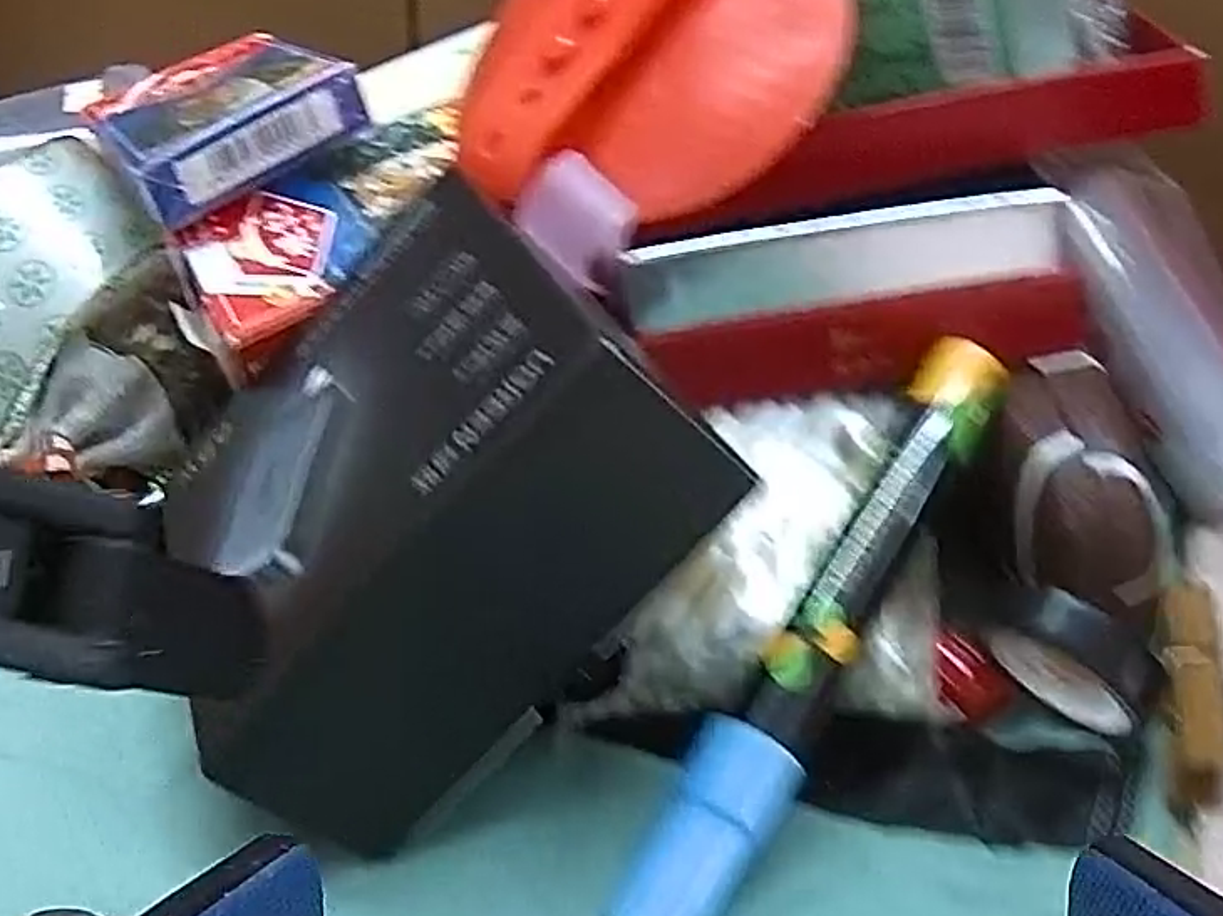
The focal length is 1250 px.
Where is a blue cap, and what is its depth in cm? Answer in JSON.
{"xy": [737, 782], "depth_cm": 20.6}
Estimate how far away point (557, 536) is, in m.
0.20
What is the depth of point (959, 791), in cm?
23.3
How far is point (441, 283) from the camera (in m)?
0.22
